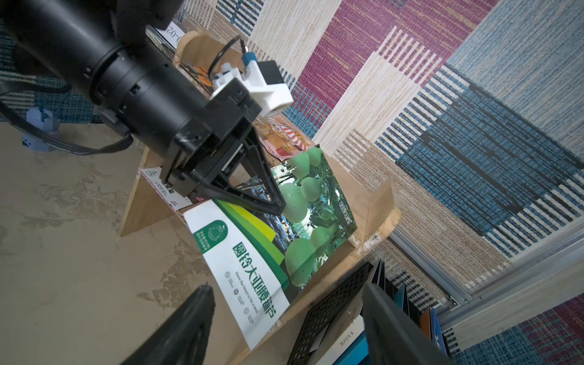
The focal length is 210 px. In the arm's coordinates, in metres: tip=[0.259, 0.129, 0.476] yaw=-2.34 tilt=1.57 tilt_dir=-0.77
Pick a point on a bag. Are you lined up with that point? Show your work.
Bag: at (268, 246)
Spot straight below the gripper: below the image
Offset right in the image ≈ 0.010 m
Offset up in the image ≈ 0.079 m
Image right, in the arm's axes = (cos(yaw), sin(yaw)) = (cos(-2.34), sin(-2.34)) = (-0.696, -0.718)
Image up, in the arm's axes = (-sin(yaw), cos(yaw)) = (0.718, -0.696)
Move = offset right × image right + offset up × image up = 0.010 × (-0.696, -0.718) + 0.079 × (0.718, -0.696) = (0.050, -0.062) m
Goal = tip + move = (0.259, 0.129) + (0.050, -0.062) = (0.309, 0.067) m
Length of the move = √(0.050² + (-0.062)²) = 0.080 m
Lined up (within 0.02 m)? 0.080 ≥ 0.02, so no
